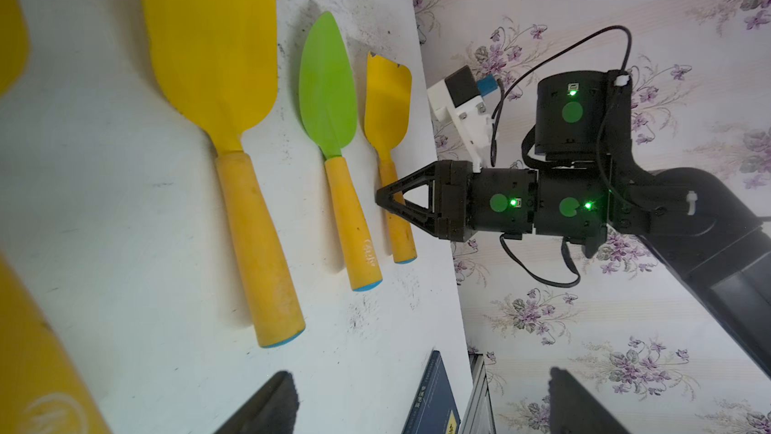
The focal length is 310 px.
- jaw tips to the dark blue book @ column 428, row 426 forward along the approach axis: 156 mm
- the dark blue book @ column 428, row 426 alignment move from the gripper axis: 1 mm left; 290 mm down
